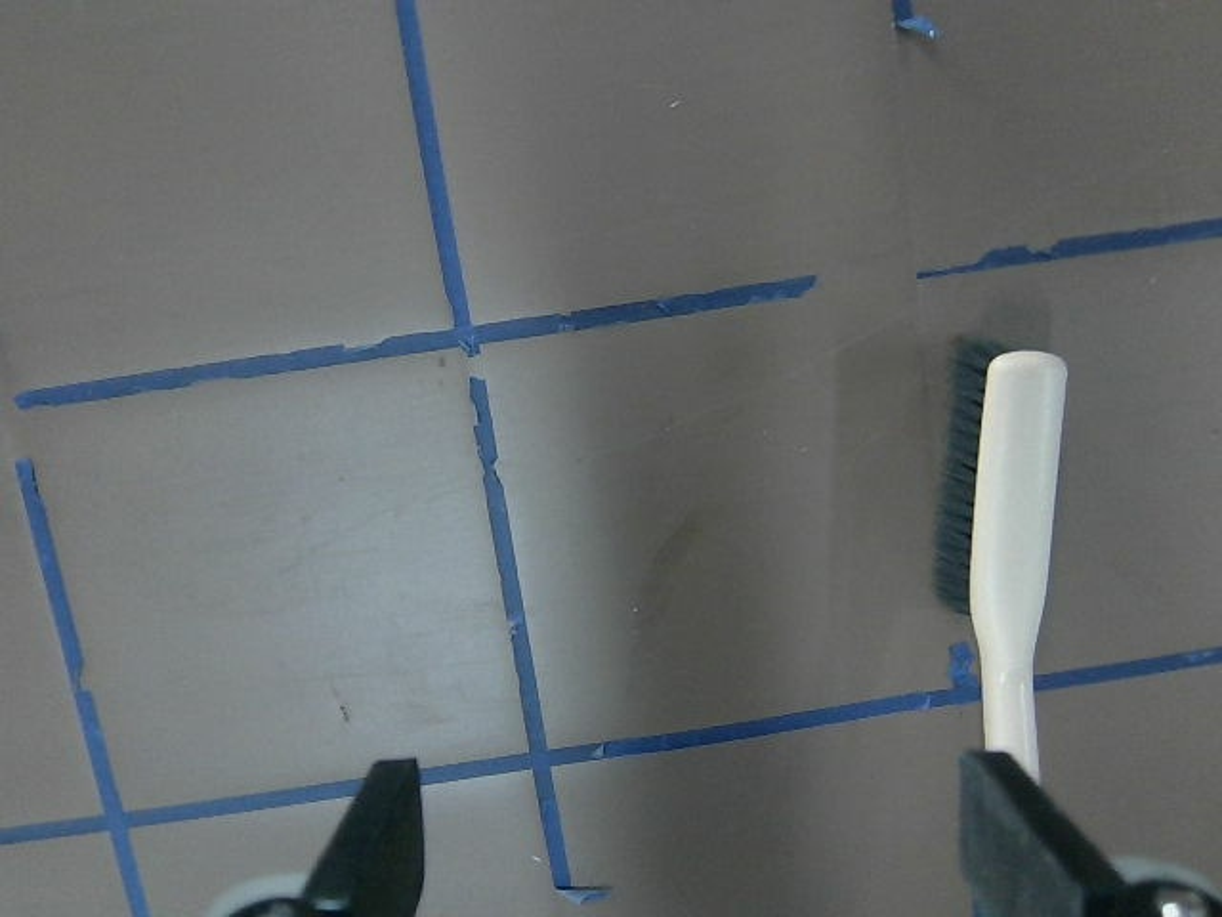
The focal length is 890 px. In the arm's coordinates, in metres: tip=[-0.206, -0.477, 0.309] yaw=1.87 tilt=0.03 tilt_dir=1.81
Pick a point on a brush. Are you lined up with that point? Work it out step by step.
Brush: at (1003, 457)
Going straight down, the gripper lands at: (624, 501)
Error right in the image ≈ 0.180 m
Error up in the image ≈ 0.025 m
Image right, in the arm's axes = (cos(yaw), sin(yaw)) = (cos(1.87), sin(1.87)) = (-0.295, 0.956)
Image up, in the arm's axes = (-sin(yaw), cos(yaw)) = (-0.956, -0.295)
Move = error right · image right + error up · image up = 0.180 · (-0.295, 0.956) + 0.025 · (-0.956, -0.295) = (-0.077, 0.165) m
New position = tip + move = (-0.206, -0.477) + (-0.077, 0.165) = (-0.283, -0.312) m
Distance to move = √((-0.077)² + 0.165²) = 0.182 m
Lined up (within 0.02 m)? 0.182 ≥ 0.02, so no
